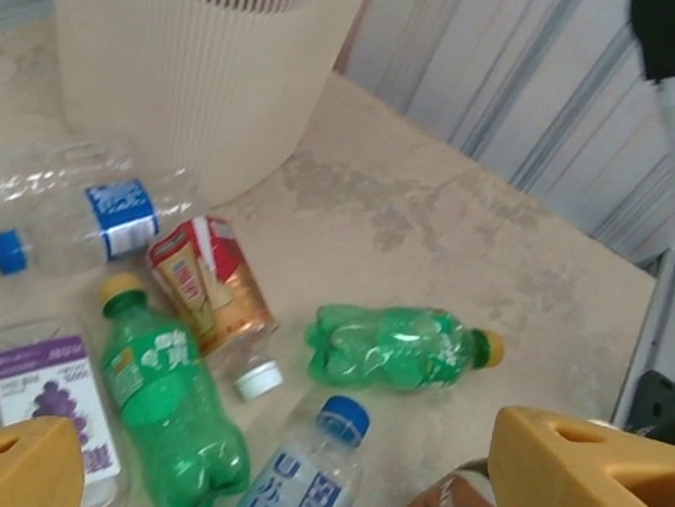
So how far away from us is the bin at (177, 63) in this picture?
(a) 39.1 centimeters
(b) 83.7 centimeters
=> (a) 39.1 centimeters
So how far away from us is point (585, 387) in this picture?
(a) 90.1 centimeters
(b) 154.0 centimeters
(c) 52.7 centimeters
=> (c) 52.7 centimeters
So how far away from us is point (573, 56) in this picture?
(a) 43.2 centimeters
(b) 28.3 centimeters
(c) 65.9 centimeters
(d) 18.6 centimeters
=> (c) 65.9 centimeters
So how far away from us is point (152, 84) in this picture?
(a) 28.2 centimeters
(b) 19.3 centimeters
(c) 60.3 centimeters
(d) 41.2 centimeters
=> (d) 41.2 centimeters
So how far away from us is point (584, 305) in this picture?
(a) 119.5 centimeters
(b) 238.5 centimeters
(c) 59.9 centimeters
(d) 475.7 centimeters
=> (c) 59.9 centimeters
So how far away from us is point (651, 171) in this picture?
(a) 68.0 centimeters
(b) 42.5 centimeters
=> (a) 68.0 centimeters
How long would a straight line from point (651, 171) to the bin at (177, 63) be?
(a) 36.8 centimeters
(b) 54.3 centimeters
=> (b) 54.3 centimeters
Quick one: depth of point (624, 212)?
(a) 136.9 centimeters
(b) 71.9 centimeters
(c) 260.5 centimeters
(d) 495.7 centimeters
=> (b) 71.9 centimeters
